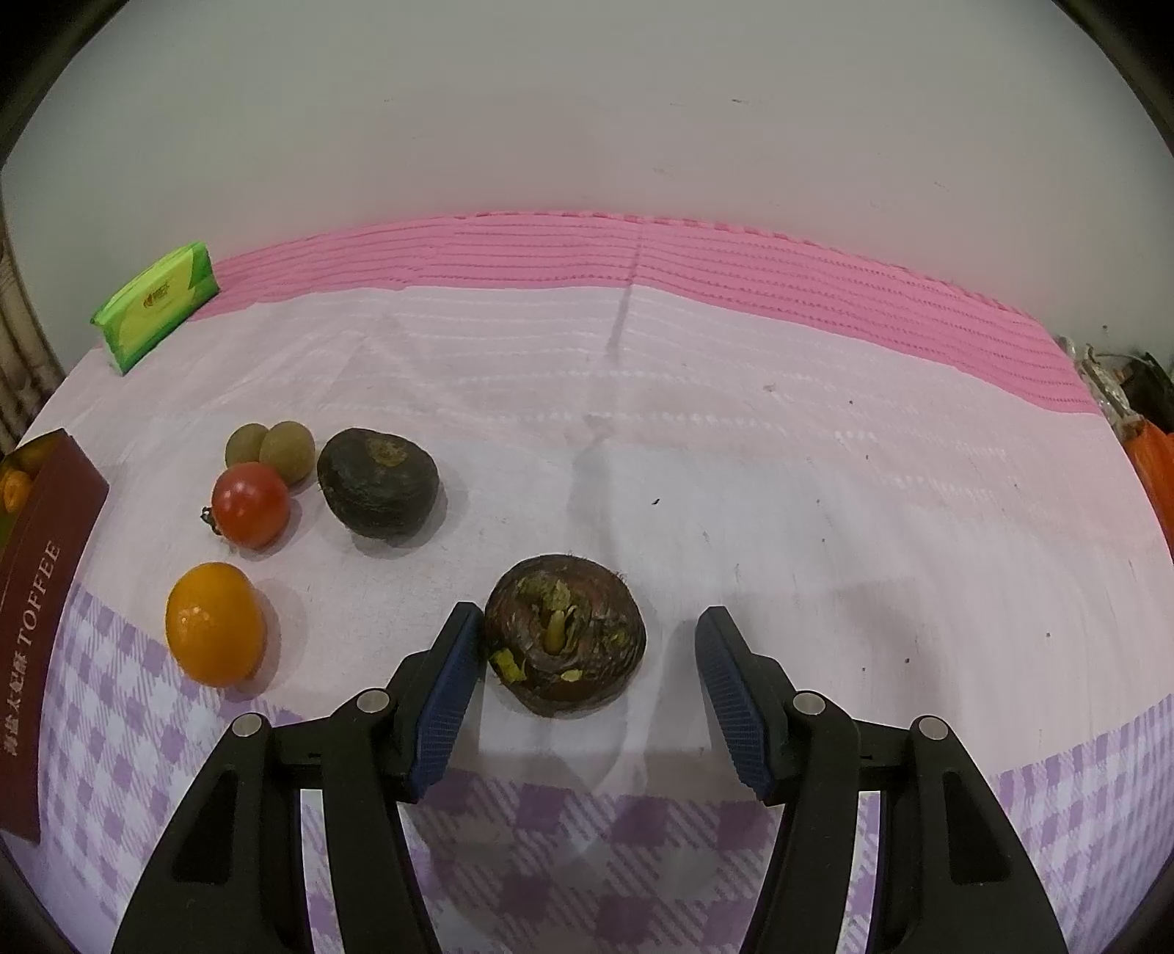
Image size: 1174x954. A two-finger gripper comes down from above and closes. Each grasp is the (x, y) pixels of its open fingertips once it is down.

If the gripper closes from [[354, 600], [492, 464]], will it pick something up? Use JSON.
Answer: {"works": false, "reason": "slips"}

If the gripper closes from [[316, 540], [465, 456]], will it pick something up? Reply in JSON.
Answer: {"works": true}

